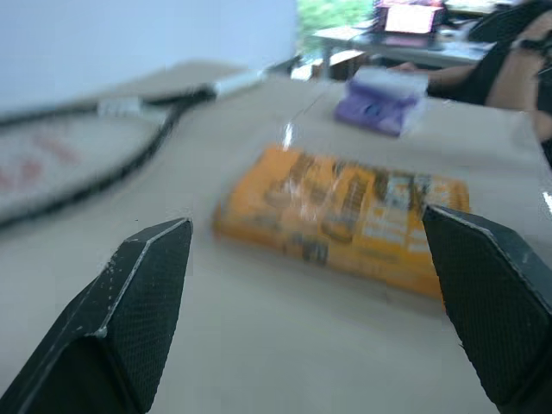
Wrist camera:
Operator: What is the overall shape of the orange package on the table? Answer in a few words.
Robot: roughly a flat rectangular block
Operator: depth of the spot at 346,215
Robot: Approximately 30.3 centimeters.
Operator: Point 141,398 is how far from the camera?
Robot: 6.5 centimeters, roughly.
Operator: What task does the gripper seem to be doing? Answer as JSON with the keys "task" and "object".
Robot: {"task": "reaching to pick up", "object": "orange package"}
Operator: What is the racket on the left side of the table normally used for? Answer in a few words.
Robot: hitting a ball or shuttlecock
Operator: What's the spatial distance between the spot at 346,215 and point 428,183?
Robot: ~10.2 centimeters
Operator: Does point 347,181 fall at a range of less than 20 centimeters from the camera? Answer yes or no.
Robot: no
